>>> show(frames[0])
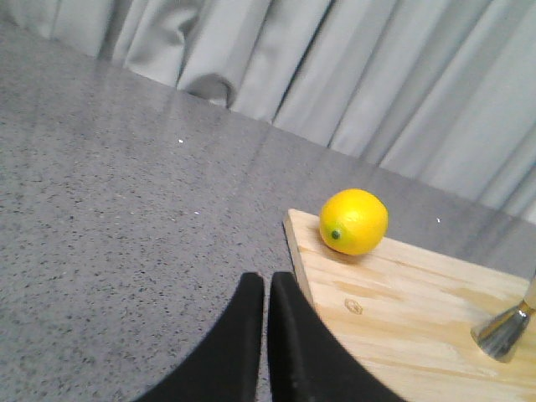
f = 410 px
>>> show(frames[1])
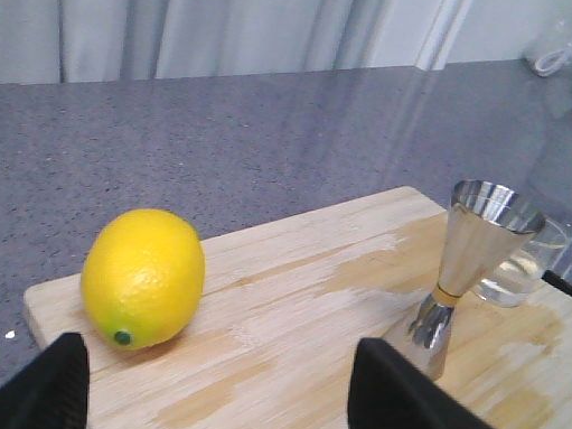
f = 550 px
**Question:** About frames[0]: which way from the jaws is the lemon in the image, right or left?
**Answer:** Right.

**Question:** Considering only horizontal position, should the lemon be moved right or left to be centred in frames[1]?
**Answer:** Right.

